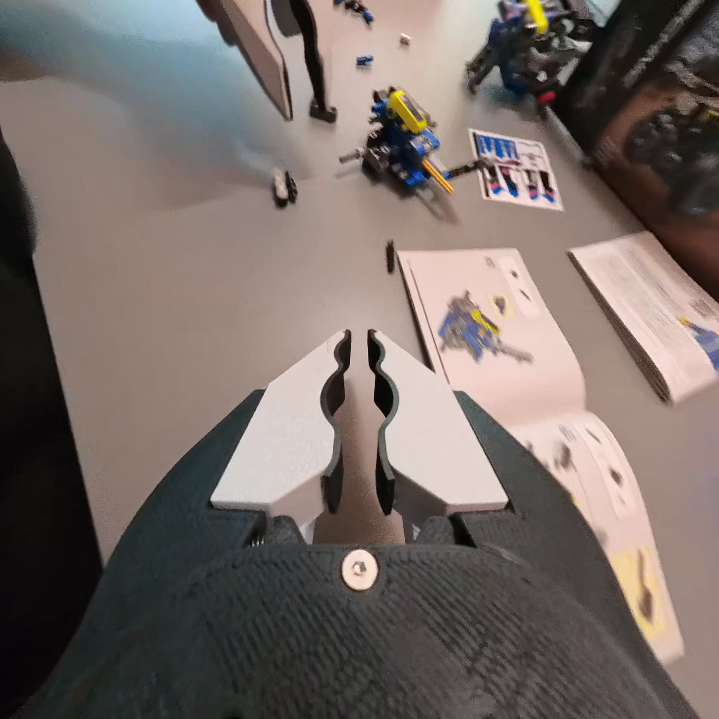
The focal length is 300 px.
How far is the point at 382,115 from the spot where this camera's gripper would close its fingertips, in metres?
0.188

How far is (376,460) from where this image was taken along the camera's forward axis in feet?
0.560

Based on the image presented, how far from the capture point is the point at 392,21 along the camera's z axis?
0.319 meters

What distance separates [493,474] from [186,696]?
6.3cm

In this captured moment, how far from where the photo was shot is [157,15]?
0.255 metres

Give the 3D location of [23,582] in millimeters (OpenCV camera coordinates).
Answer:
(-139, 93, 125)

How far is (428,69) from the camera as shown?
30.4cm

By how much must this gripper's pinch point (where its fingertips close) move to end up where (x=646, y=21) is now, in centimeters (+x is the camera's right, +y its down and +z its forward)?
(22.3, -24.9, 8.2)

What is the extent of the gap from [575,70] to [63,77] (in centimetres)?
42.8

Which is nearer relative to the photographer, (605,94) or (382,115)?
(382,115)

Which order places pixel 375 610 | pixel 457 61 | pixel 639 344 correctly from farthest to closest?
pixel 457 61
pixel 639 344
pixel 375 610

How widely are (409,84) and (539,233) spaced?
19.2cm

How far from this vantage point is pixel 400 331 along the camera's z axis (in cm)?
20.3

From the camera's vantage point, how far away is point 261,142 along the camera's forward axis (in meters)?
0.233

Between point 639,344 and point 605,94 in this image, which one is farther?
point 605,94

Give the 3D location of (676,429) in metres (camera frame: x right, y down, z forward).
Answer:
(0.227, 0.050, 0.216)

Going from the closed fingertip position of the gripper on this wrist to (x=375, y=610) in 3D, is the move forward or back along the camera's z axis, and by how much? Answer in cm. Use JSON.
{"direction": "back", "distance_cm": 10.8}

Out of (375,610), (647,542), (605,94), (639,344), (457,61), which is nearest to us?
(375,610)

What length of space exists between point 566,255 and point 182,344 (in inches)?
11.76

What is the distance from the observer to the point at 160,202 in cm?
20.0

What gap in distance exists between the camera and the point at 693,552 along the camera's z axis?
18.8 centimetres

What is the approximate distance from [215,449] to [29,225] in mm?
216

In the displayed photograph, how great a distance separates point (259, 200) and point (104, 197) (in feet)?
0.312

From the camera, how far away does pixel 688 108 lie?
0.763ft

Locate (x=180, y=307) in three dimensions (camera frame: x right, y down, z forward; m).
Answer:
(-0.106, -0.031, 0.179)

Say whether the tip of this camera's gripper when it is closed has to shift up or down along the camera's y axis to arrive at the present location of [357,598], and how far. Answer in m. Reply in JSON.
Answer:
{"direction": "down", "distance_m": 0.051}
